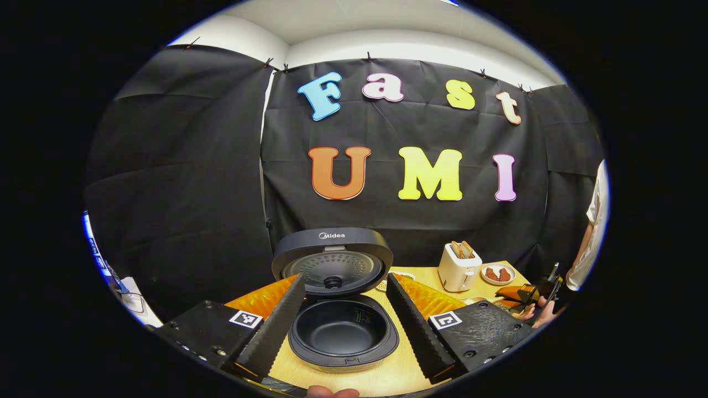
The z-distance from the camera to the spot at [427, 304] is 8.5 cm.
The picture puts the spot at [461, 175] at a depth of 76.5 cm.
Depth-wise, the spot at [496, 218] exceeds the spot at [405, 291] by 58.8 cm.
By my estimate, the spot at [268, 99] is 84.1 cm from the camera.
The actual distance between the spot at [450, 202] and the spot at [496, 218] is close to 30.0 cm.
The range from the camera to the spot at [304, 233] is 25.0 cm.
